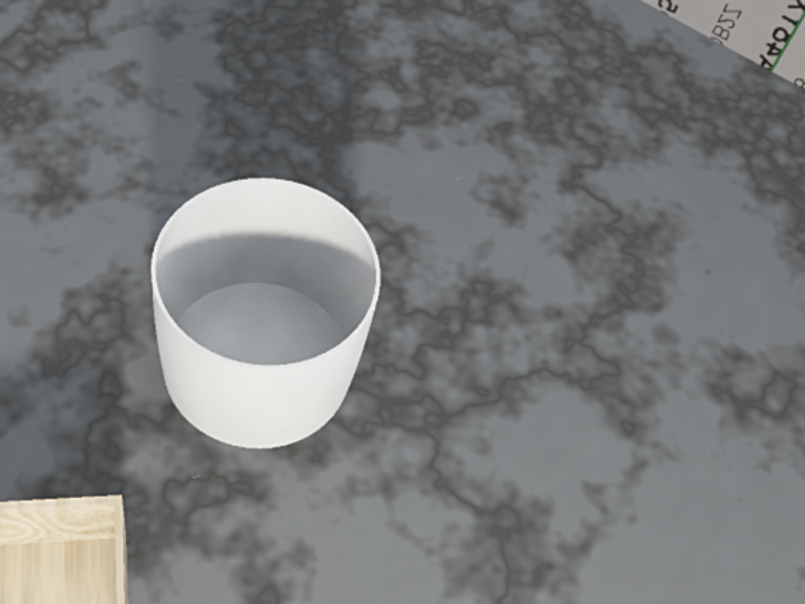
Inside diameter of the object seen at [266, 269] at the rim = 7.0 cm
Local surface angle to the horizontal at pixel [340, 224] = 90 degrees
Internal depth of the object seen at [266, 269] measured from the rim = 5.8 cm
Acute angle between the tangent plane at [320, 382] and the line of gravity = 1 degree
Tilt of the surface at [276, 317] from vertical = 90 degrees
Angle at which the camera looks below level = 56 degrees
